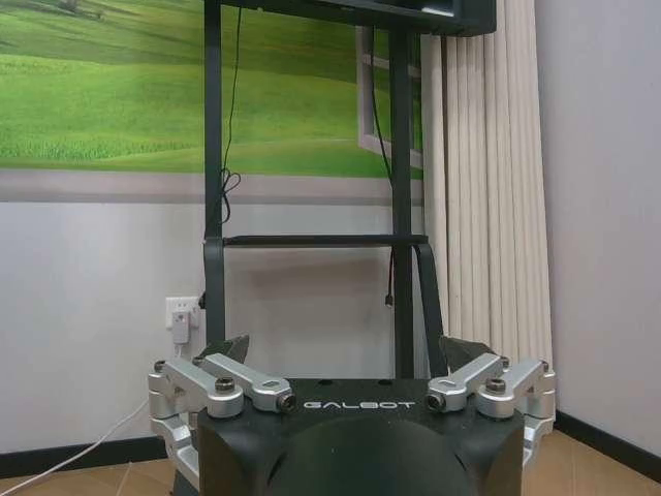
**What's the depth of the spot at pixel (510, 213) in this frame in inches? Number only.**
46.8

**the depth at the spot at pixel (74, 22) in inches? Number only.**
41.0

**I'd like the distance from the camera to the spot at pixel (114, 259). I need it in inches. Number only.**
41.7

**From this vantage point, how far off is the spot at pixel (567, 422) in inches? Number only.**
46.8

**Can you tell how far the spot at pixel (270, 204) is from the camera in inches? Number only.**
45.6

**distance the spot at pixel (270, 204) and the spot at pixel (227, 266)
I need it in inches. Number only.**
8.3

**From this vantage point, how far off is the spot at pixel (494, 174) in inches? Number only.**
46.5

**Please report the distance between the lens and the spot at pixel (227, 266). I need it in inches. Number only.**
44.3

